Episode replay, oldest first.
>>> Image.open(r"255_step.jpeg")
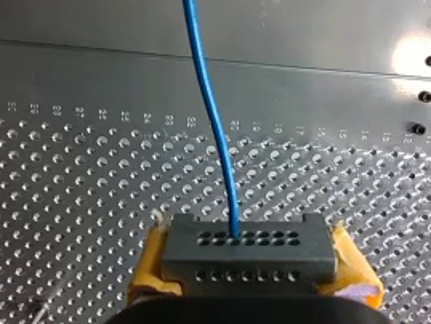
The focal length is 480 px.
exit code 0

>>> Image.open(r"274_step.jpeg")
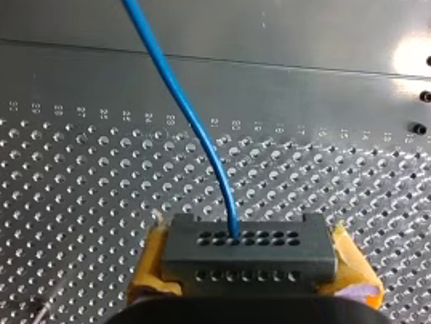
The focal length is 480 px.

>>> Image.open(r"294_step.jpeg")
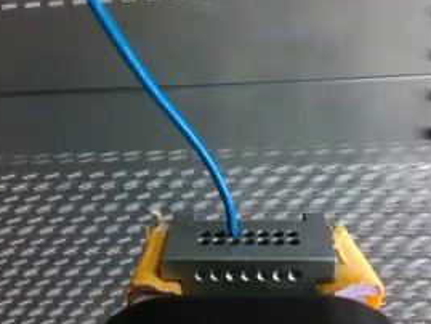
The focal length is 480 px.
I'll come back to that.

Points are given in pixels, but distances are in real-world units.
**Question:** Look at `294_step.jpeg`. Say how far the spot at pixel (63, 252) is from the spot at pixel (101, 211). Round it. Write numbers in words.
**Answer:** Six centimetres

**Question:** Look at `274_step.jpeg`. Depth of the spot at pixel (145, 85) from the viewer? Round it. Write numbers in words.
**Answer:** Forty-three centimetres

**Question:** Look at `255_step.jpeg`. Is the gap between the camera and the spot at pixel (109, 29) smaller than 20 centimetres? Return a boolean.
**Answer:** False

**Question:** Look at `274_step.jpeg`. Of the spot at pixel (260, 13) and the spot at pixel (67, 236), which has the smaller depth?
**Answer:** The spot at pixel (260, 13)

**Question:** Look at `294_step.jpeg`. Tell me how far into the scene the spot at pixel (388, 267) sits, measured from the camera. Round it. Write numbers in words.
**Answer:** Forty centimetres

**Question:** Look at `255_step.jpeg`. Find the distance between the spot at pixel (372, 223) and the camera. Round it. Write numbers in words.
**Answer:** Forty-six centimetres

